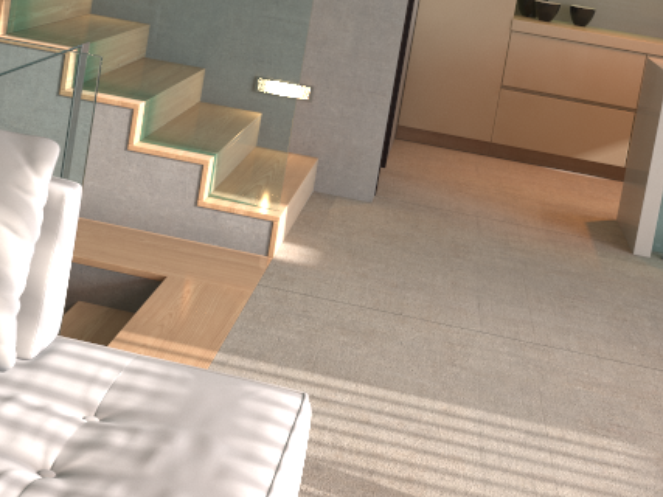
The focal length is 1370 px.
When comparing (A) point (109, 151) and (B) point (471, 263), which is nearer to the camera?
(A) point (109, 151)

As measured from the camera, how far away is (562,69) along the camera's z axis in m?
8.78

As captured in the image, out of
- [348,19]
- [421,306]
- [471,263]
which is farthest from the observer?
[348,19]

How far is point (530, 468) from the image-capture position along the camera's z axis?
4053 mm

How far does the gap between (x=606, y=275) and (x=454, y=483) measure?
278cm

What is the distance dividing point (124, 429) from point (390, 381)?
188 cm

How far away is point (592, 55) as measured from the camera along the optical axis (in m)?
8.75

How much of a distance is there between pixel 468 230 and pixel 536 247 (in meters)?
0.33

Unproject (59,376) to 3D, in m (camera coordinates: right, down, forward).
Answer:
(-0.57, 0.27, 2.95)

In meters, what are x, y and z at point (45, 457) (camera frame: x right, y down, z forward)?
(-0.53, 0.38, 2.58)

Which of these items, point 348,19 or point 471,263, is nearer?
point 471,263

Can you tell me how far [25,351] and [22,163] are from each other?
16.5 inches

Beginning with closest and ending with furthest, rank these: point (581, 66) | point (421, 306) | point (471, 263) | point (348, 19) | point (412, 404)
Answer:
point (412, 404), point (421, 306), point (471, 263), point (348, 19), point (581, 66)

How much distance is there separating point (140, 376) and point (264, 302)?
2.04 meters

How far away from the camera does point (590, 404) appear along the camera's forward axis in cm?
468

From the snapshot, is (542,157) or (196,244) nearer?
(196,244)

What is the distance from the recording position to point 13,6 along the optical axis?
5632 mm

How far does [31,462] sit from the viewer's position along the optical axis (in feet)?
8.38

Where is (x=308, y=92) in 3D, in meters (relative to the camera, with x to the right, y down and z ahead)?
(-0.11, -0.78, 6.92)

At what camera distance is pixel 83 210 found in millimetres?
5714

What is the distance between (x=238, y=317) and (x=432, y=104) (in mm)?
4350

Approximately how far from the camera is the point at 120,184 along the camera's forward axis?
223 inches

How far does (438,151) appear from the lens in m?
8.85
